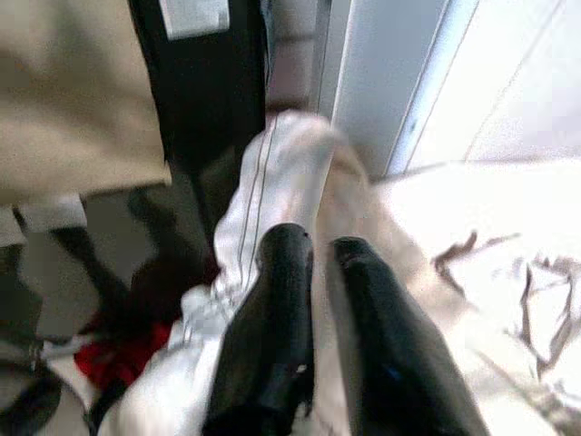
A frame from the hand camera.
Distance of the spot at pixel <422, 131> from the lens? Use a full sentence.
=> The camera is separated from the spot at pixel <422, 131> by 25.6 cm.
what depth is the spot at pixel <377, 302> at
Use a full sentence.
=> The range from the camera to the spot at pixel <377, 302> is 6.8 cm.
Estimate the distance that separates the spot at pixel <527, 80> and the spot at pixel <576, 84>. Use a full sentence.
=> The actual distance between the spot at pixel <527, 80> and the spot at pixel <576, 84> is close to 4.0 cm.
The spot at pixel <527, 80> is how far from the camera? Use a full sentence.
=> From the viewpoint of this photo, the spot at pixel <527, 80> is 23.3 cm away.
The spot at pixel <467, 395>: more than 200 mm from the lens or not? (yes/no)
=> no
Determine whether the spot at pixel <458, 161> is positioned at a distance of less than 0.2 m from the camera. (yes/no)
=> no
